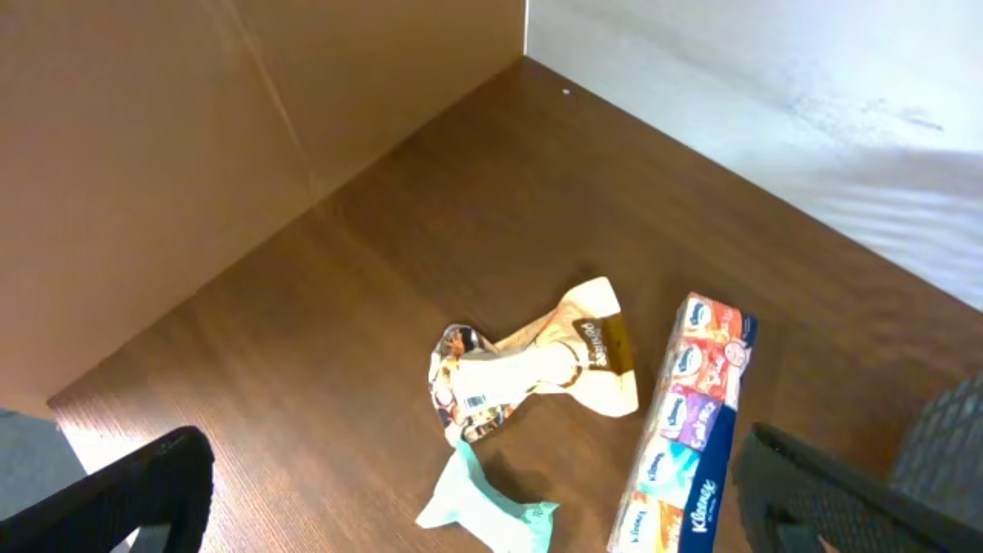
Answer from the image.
In image pixel coordinates, with x growing rightward, does the colourful tissue pack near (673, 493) have a smaller x value than the teal packet near (510, 524)?

No.

After a pan to centre the colourful tissue pack that goes twice as far as needed, on which side of centre does the colourful tissue pack end up, right or left?

Left.

